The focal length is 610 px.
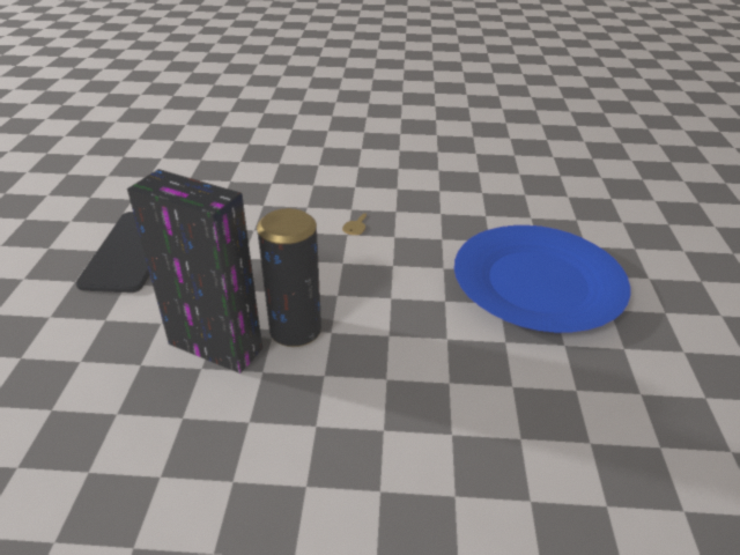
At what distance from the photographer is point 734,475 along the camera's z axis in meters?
0.498

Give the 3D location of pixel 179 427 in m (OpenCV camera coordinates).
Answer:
(-0.165, 0.130, 0.528)

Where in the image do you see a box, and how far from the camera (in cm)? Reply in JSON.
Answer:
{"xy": [199, 266], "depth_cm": 51.0}

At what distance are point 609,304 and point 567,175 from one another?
30.5 cm

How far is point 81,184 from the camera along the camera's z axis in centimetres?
84.8

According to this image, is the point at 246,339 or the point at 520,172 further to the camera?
the point at 520,172

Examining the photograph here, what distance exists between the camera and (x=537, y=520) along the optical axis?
1.524 ft

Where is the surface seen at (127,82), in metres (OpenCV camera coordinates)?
(-0.455, -0.366, 1.144)

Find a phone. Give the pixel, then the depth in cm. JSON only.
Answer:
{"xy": [117, 261], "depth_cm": 69.7}

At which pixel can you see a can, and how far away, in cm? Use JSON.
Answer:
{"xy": [290, 275], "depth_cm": 54.4}

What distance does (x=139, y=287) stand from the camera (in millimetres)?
666

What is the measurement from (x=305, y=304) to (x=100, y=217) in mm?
371

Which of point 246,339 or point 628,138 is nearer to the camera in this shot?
point 246,339

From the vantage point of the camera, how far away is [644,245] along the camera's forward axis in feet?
2.469

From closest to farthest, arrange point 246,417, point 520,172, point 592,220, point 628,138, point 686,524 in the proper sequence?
point 686,524
point 246,417
point 592,220
point 520,172
point 628,138

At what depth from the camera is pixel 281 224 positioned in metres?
0.536

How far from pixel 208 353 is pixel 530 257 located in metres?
0.385

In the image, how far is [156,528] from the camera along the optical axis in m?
0.455

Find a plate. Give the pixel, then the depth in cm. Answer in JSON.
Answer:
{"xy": [542, 278], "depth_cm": 69.2}

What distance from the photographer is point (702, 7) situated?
1617 mm

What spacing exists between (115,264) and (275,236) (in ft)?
0.889
